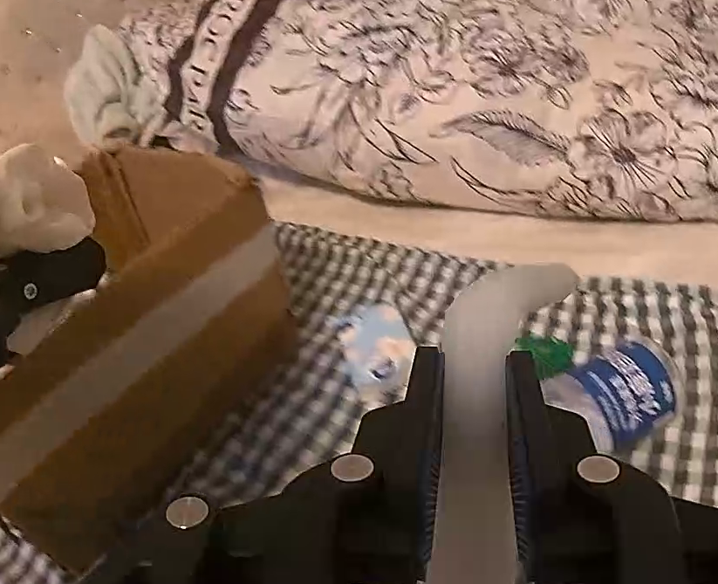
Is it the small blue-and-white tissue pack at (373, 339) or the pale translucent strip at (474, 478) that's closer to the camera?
Pretty sure it's the pale translucent strip.
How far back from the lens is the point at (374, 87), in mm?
The camera is 535 millimetres from the point at (374, 87).
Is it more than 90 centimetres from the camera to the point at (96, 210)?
no
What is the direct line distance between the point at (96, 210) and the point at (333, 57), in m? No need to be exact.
~0.30 metres
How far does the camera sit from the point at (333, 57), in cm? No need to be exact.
Estimated at 55 centimetres.
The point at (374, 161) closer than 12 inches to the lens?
no
